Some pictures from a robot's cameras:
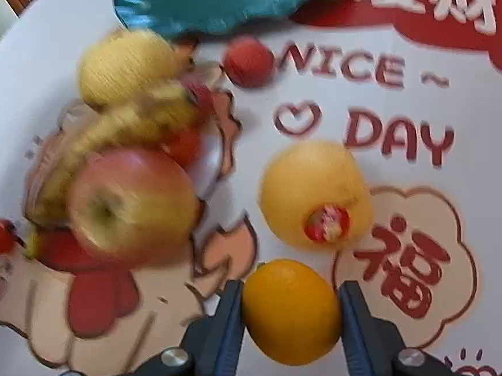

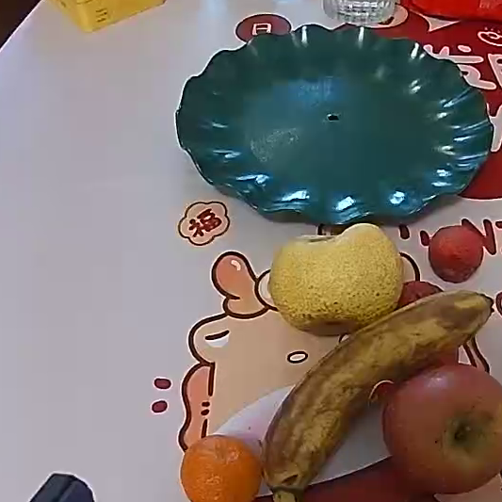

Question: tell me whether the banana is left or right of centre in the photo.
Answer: Right.

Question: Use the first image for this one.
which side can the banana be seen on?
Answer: Left.

